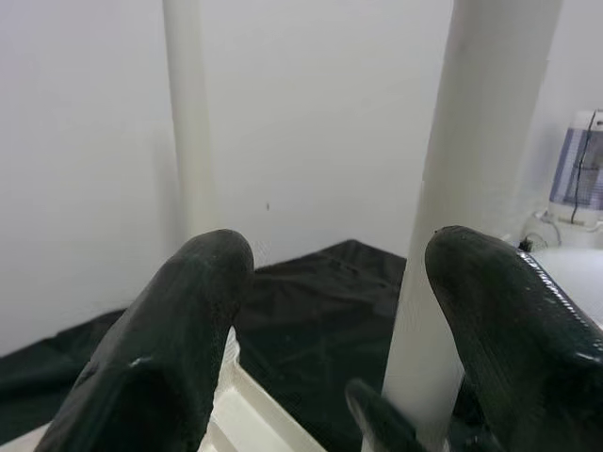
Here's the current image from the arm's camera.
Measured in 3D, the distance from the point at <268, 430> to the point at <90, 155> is 35.1 centimetres.
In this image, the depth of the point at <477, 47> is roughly 10.4 centimetres.
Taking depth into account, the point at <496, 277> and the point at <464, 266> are 1.0 centimetres apart.
